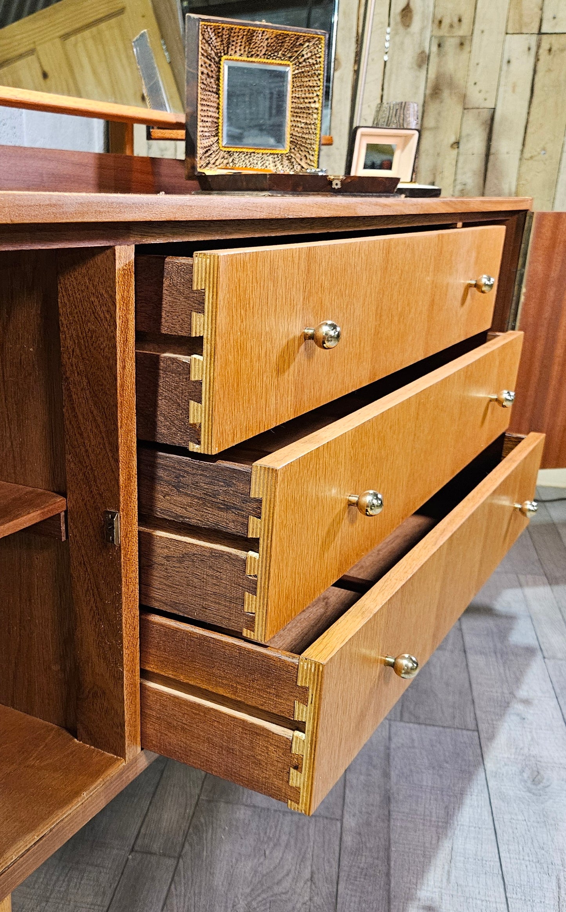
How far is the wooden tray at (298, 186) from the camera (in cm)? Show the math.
Edges: (198, 183), (397, 185)
Real size ≈ 20.0 cm
Size in the image = sqrt((397 - 198)^2 + (185 - 183)^2) = 199 px
Focal length ≈ 770 px
Depth = focal length * real size / size in the image = 770 * 20.0 / 199 = 77.4 cm
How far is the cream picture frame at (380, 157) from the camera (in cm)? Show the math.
Edges: (352, 153), (416, 153)
Real size ≈ 10.1 cm
Size in the image = 416 - 352 = 64 px
Depth = focal length * real size / size in the image = 770 * 10.1 / 64 = 121.5 cm
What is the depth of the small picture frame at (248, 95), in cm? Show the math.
Edges: (253, 21), (253, 173)
Real size ≈ 16.8 cm
Size in the image = 173 - 21 = 152 px
Depth = focal length * real size / size in the image = 770 * 16.8 / 152 = 85.1 cm
